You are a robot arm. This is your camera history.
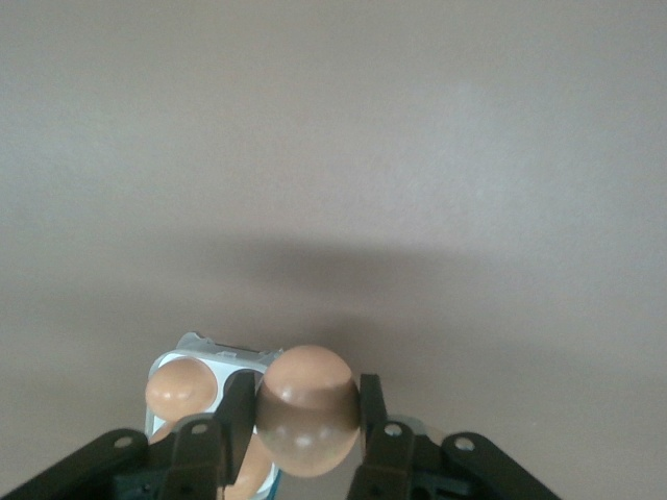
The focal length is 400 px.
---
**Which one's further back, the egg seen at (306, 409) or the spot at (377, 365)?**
the spot at (377, 365)

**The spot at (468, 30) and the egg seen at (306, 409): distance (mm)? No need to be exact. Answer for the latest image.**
263 millimetres

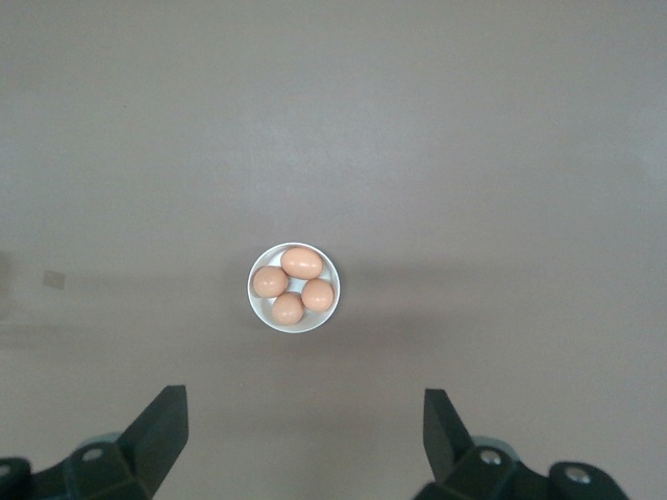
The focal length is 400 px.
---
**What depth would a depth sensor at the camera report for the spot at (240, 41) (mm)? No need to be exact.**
531 millimetres

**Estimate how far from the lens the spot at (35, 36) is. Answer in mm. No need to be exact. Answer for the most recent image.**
528 millimetres

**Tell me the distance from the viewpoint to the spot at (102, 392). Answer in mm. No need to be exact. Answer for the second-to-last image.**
336 millimetres

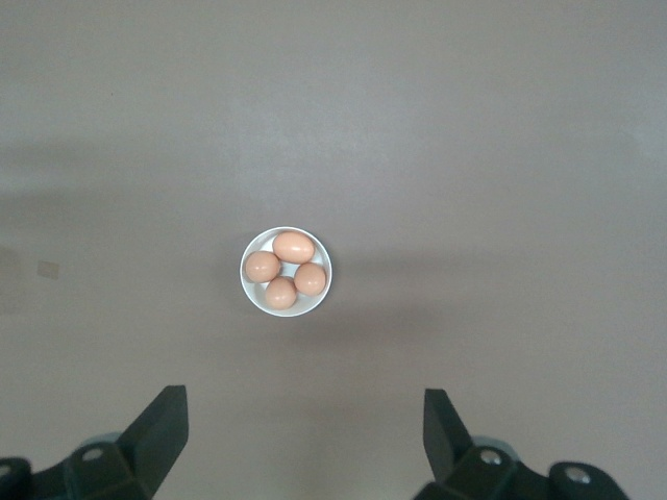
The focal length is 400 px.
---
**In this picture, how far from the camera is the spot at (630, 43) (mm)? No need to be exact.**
536 millimetres

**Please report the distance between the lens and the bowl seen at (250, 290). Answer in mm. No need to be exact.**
541 millimetres

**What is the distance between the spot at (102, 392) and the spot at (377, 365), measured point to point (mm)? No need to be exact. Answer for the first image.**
233 millimetres

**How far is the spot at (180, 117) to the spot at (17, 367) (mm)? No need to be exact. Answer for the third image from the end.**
262 millimetres

